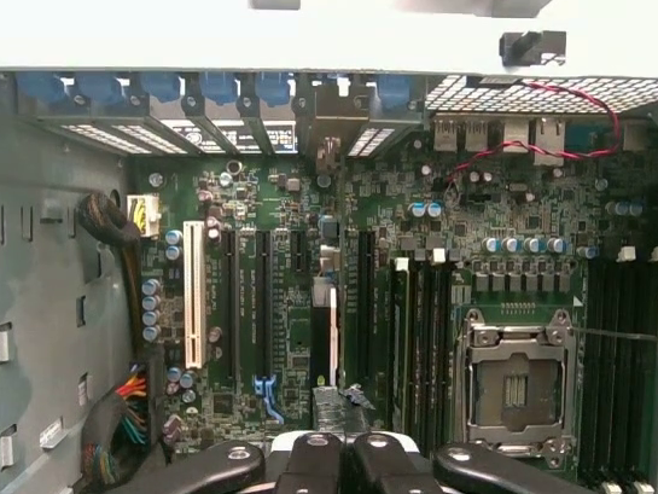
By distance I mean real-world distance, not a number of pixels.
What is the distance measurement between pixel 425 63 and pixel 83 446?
0.725 feet

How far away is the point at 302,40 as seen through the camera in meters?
0.135

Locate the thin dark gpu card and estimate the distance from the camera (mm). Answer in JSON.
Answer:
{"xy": [335, 321], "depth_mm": 214}

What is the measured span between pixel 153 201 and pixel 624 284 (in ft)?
0.950

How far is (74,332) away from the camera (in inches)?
8.57

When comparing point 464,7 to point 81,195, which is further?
point 464,7

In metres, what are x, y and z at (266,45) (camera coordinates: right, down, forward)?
(-0.018, -0.057, 0.134)

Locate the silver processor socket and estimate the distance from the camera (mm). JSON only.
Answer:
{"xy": [518, 384], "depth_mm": 298}

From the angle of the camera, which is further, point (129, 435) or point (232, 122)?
point (129, 435)

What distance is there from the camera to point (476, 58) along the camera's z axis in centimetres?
13.8

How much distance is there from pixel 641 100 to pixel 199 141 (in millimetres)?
213

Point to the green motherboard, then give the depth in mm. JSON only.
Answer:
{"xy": [295, 202], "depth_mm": 286}

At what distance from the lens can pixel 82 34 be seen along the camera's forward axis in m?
0.131

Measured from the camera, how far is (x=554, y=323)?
0.974ft

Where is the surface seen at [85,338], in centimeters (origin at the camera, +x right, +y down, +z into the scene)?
(-12.0, 4.5, 22.8)

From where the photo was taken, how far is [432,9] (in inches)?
11.91

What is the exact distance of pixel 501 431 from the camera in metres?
0.297

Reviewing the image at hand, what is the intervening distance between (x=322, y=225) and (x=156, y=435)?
0.160 meters

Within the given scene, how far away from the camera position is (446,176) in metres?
0.290

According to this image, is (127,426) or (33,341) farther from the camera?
(127,426)
